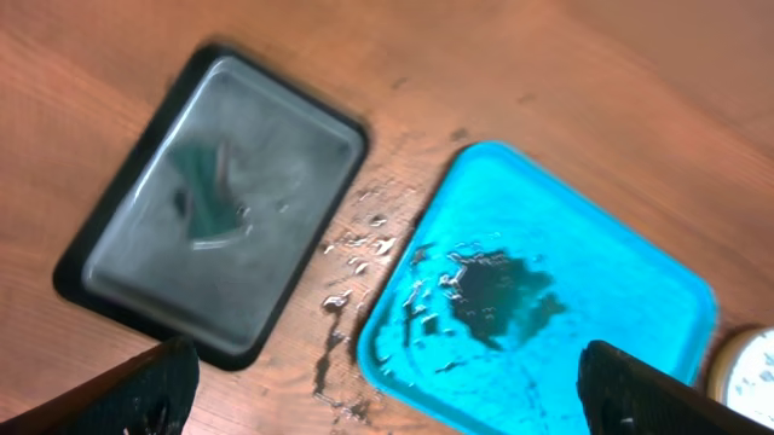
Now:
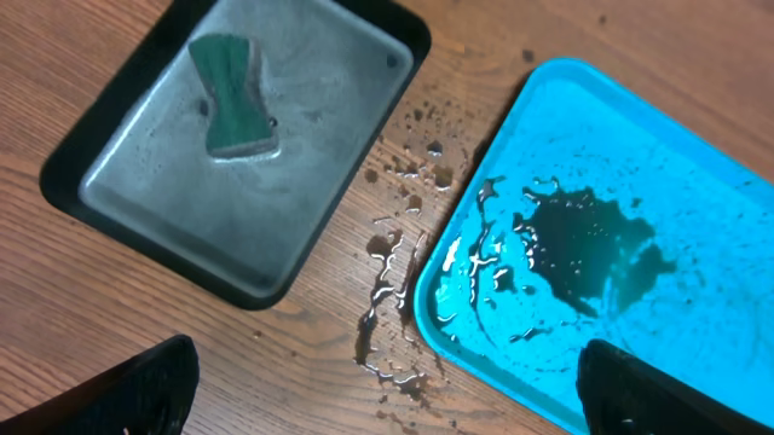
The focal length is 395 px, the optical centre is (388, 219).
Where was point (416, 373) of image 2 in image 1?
[361, 399]
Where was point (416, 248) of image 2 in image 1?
[361, 305]
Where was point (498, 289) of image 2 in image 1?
[426, 334]
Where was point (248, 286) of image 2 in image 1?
[229, 345]
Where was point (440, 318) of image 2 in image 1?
[379, 358]
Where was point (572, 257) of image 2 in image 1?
[485, 305]
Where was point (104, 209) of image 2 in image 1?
[105, 291]
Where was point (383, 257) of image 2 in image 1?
[334, 314]
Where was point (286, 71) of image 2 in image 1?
[252, 165]
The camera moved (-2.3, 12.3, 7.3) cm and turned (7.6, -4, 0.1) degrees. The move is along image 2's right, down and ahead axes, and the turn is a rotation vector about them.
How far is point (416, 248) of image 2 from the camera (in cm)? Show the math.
Same point in image 1: (361, 305)
Lens distortion: small
With the camera's turn undone = (361, 305) rotated by (-7.6, 4, -0.1) degrees = (388, 362)
Parallax in y = 362 - 248 = 114 px
Pixels from centre = 362 - 219 = 143 px
Depth = (focal length * move down - pixels from centre * move ahead) / parallax = (395 * 12.3 - 143 * 7.3) / 114 = (4858.5 - 1043.9) / 114 = 3814.6 / 114 = 33.5 cm
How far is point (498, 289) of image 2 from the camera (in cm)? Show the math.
Same point in image 1: (426, 334)
Lens distortion: small
With the camera's turn undone = (426, 334) rotated by (-7.6, 4, -0.1) degrees = (457, 395)
Parallax in y = 395 - 289 = 106 px
Pixels from centre = 395 - 219 = 176 px
Depth = (focal length * move down - pixels from centre * move ahead) / parallax = (395 * 12.3 - 176 * 7.3) / 106 = (4858.5 - 1284.8) / 106 = 3573.7 / 106 = 33.7 cm
